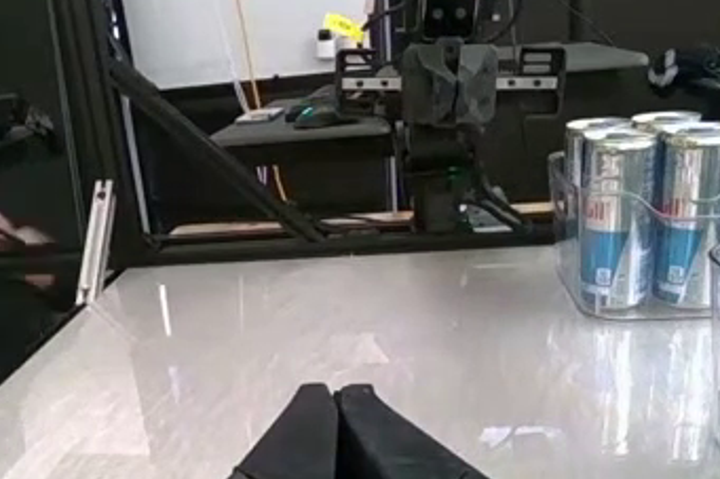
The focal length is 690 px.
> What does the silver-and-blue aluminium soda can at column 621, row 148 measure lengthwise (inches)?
5.7 in
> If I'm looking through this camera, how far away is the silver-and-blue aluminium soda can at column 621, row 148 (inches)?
20.8 in
